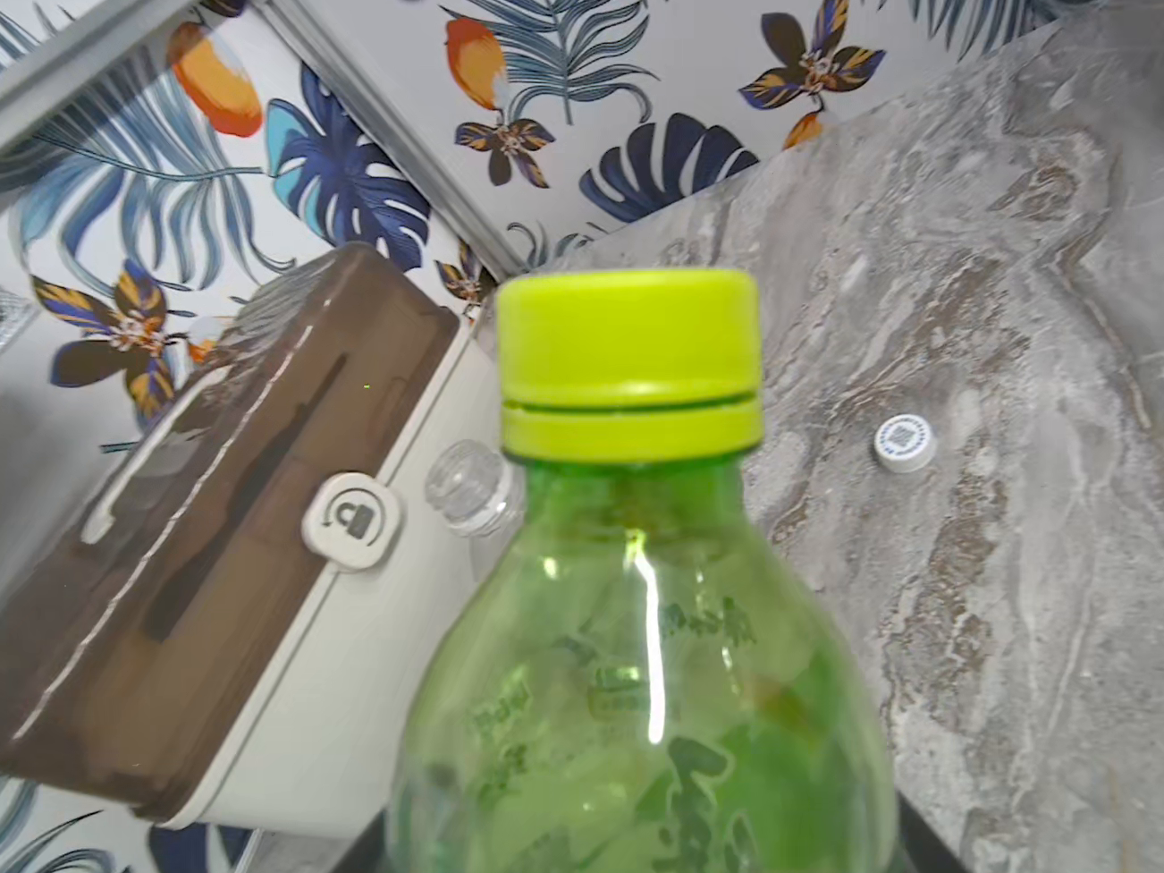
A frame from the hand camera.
which is deeper the white cap seen at [906, 442] or the yellow cap seen at [626, 352] white cap
how far between the white cap seen at [906, 442] and the yellow cap seen at [626, 352]
Answer in cm. Round it. 32
